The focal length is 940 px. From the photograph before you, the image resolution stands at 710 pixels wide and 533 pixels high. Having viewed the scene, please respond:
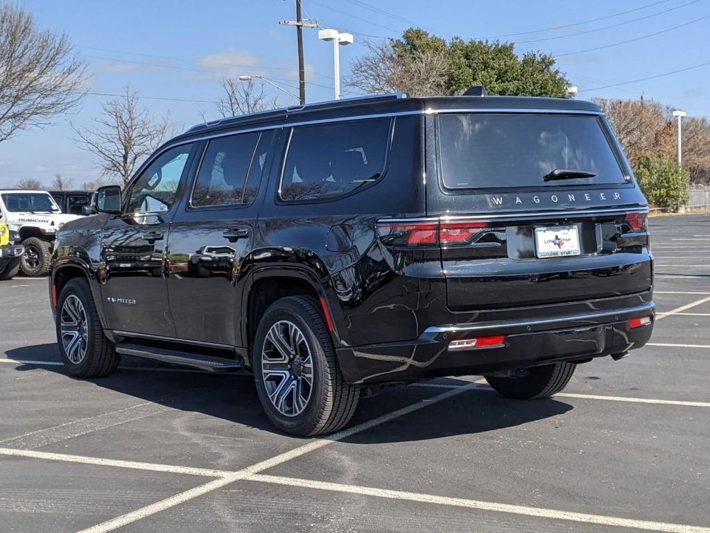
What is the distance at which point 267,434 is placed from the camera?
5.97m

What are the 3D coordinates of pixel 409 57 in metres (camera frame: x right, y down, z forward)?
(2.61, -9.99, 45.31)

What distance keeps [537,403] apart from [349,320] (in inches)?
79.1

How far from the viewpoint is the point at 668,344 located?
905 centimetres

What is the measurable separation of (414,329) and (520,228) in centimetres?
81

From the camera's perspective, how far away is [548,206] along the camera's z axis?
5.29m

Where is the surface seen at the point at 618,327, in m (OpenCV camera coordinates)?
(1.55, 0.36, 5.54)

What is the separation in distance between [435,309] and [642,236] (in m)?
1.58

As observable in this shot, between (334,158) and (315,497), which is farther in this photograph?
(334,158)

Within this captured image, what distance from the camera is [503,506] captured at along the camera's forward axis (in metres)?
4.46

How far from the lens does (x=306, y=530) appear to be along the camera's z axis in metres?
4.20

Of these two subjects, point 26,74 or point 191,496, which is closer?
point 191,496

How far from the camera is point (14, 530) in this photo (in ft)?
14.2

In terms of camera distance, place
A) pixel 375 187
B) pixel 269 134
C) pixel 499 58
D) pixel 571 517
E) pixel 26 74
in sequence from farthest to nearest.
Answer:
1. pixel 499 58
2. pixel 26 74
3. pixel 269 134
4. pixel 375 187
5. pixel 571 517

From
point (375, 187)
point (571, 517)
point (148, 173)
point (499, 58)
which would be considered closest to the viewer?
point (571, 517)

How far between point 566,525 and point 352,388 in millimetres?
1741

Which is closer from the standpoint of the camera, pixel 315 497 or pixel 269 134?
pixel 315 497

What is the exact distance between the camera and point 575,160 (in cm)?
566

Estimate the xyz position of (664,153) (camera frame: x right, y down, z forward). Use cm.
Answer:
(2167, -793, 6612)

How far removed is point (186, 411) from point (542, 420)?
2485 millimetres

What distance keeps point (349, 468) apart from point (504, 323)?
3.79 feet

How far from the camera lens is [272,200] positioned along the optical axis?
5992mm

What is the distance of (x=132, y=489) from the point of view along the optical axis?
486 cm
